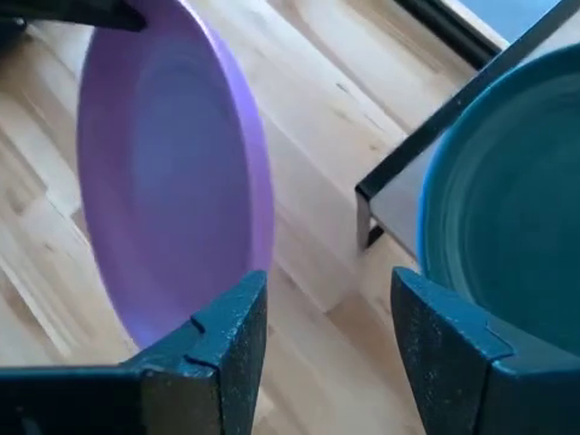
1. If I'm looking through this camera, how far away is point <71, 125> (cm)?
43.2 centimeters
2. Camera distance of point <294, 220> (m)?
0.385 meters
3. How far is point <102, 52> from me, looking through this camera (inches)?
9.0 inches
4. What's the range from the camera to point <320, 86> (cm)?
40.7 centimeters
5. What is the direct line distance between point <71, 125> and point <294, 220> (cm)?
27.0 centimeters
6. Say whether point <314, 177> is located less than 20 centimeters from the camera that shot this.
no
